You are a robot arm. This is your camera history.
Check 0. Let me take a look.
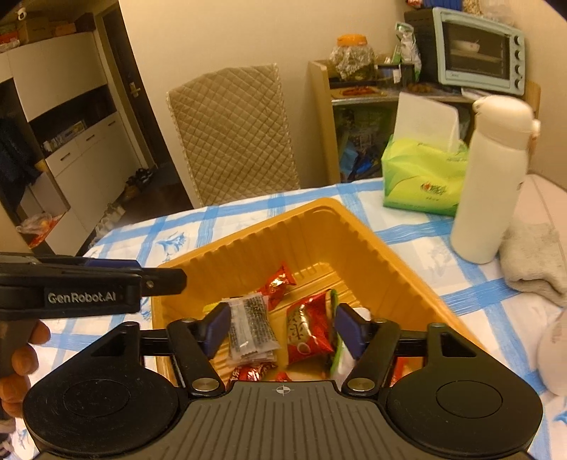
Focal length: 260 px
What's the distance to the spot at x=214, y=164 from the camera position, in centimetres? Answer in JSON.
{"answer_cm": 101.0}

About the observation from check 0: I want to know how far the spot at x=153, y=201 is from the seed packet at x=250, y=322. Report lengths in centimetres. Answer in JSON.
{"answer_cm": 246.9}

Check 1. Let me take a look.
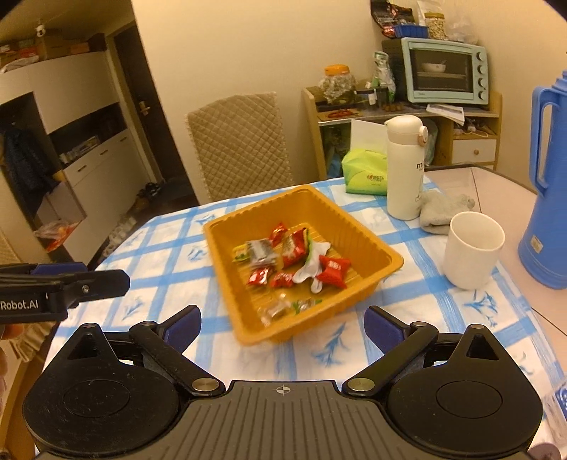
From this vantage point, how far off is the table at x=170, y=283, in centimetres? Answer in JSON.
{"answer_cm": 46.6}

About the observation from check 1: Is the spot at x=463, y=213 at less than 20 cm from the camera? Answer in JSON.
{"answer": false}

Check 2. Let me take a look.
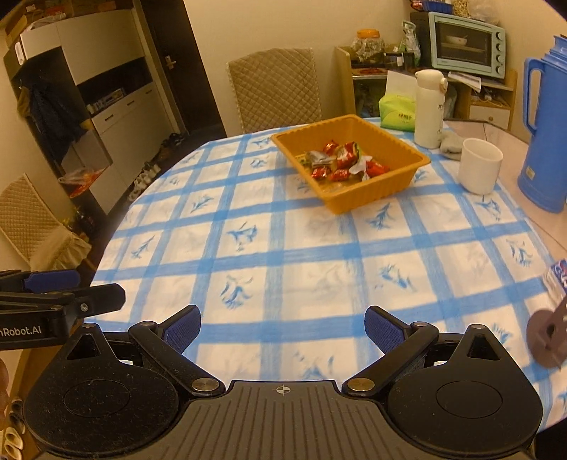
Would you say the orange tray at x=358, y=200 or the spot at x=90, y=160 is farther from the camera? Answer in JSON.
{"answer": "spot at x=90, y=160"}

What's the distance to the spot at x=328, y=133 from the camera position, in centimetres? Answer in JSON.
{"answer_cm": 58.0}

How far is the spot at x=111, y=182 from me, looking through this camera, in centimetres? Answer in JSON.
{"answer_cm": 203.9}

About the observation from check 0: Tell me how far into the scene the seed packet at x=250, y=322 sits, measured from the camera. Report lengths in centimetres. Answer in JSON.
{"answer_cm": 23.8}

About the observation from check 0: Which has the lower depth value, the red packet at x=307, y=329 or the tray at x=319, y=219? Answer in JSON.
{"answer": "red packet"}

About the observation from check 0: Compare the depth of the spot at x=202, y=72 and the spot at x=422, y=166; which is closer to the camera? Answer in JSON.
{"answer": "spot at x=422, y=166"}

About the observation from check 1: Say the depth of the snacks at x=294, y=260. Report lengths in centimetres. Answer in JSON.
{"answer_cm": 41.8}

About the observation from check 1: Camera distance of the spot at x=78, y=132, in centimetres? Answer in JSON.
{"answer_cm": 195.5}

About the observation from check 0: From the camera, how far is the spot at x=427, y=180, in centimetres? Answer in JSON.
{"answer_cm": 30.4}

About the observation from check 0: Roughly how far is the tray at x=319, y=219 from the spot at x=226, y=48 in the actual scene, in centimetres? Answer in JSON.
{"answer_cm": 103.6}

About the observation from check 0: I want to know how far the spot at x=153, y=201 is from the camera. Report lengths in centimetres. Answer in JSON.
{"answer_cm": 232.5}

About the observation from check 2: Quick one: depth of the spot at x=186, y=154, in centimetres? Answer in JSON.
{"answer_cm": 274.8}

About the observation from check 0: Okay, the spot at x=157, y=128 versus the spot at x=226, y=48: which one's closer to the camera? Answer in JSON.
{"answer": "spot at x=226, y=48"}

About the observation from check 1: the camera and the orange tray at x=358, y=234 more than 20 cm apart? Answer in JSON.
{"answer": true}

